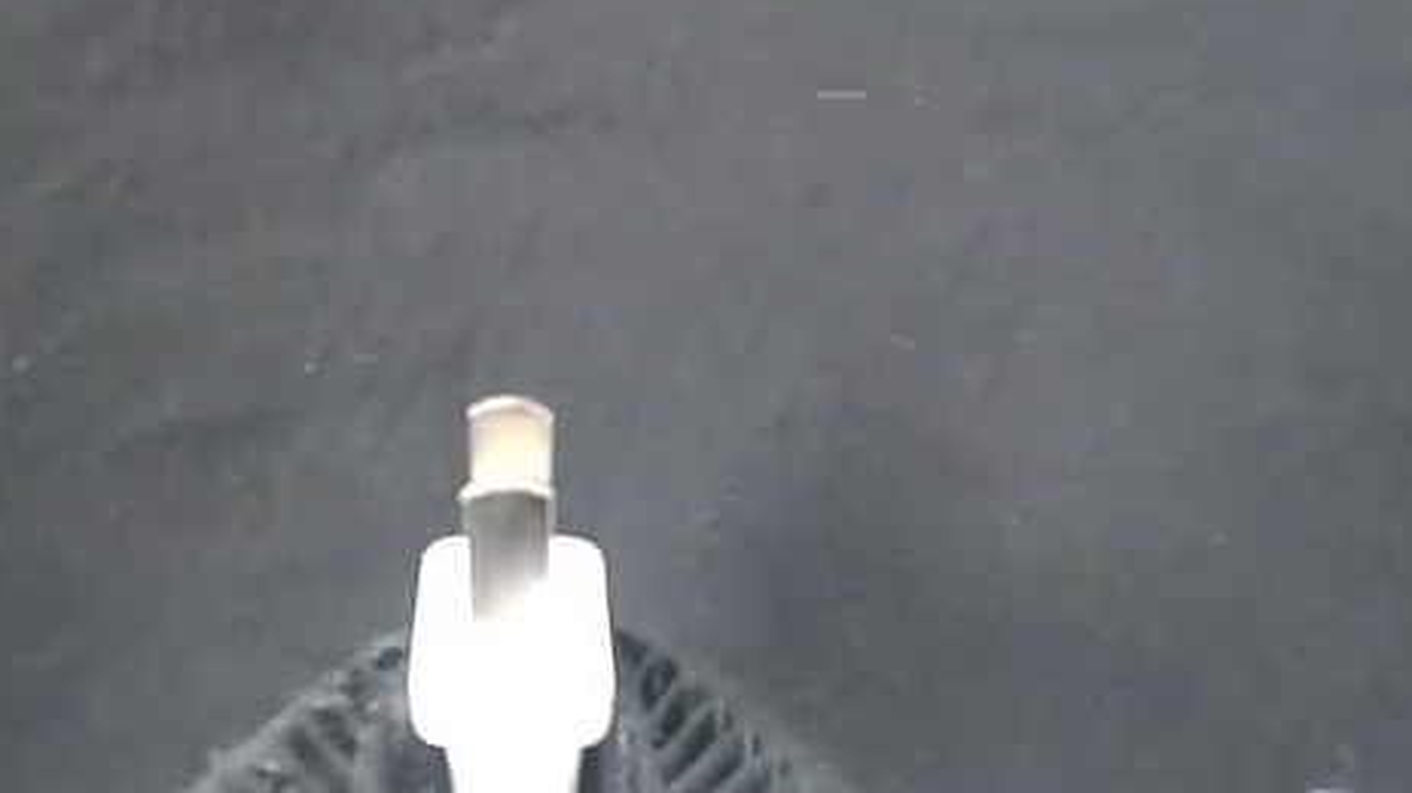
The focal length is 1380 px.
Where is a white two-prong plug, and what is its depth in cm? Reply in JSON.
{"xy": [510, 638], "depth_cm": 11.1}
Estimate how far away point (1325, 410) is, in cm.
17.7
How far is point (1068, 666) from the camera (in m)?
0.174
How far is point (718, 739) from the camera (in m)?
0.106
